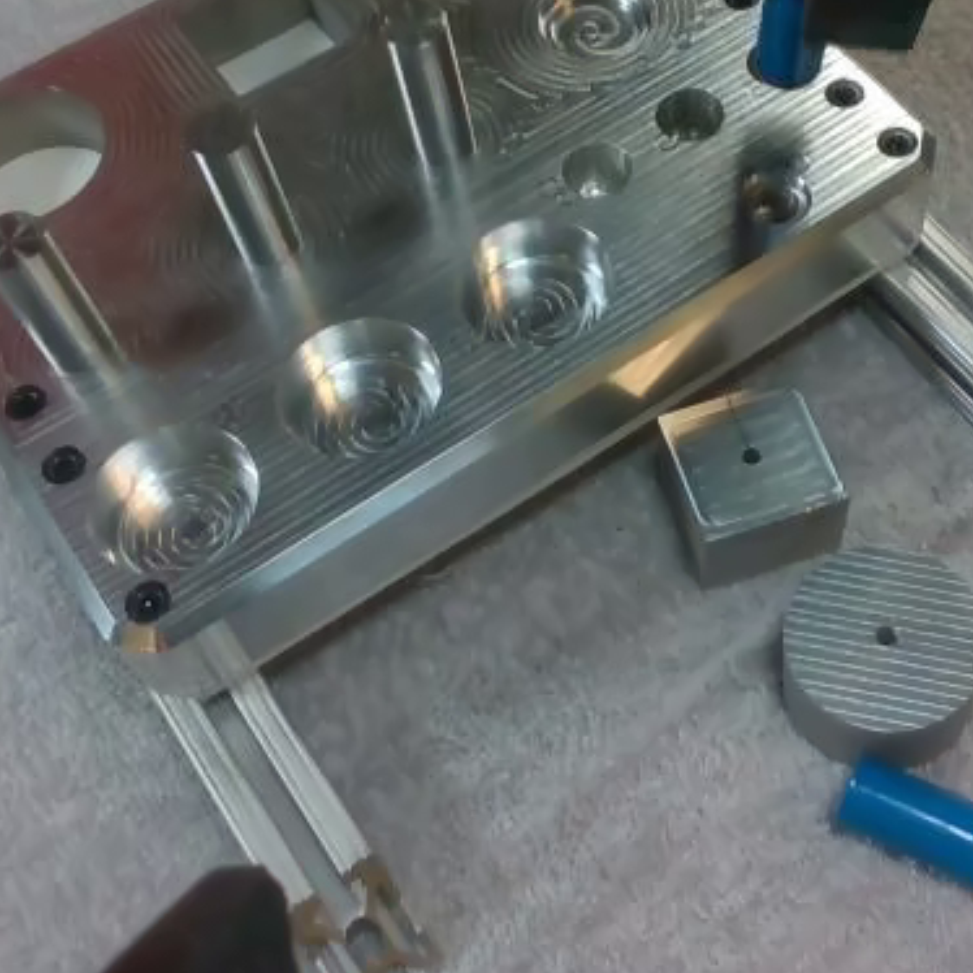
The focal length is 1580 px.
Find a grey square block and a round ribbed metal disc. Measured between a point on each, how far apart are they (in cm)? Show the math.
Grey square block: at (747, 477), depth ~ 40.4 cm
Round ribbed metal disc: at (888, 628), depth ~ 38.2 cm
Difference across the image ~ 4.9 cm
Depth difference = 40.4 - 38.2 = 2.2 cm
Distance = sqrt(difference across the image**2 + depth difference**2) = sqrt(4.9**2 + 2.2**2) = 5.4 cm
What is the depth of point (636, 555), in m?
0.427
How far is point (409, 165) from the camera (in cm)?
42.4
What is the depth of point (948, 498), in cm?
42.7
